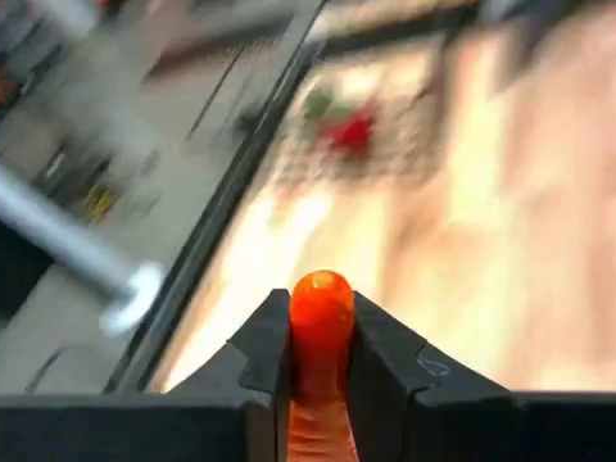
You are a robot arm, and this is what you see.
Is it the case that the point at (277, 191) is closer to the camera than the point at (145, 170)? yes
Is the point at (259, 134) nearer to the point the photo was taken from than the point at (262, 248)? no
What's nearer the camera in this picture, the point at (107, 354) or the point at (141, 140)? the point at (107, 354)
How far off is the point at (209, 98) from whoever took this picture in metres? 2.82 meters
